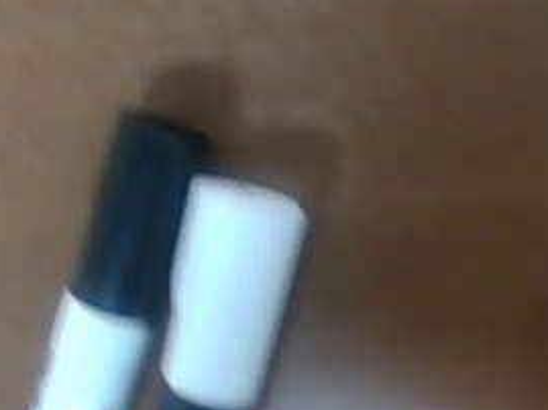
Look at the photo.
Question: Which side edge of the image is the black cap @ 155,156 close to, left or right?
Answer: left

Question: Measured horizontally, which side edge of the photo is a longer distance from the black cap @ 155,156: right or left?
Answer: right

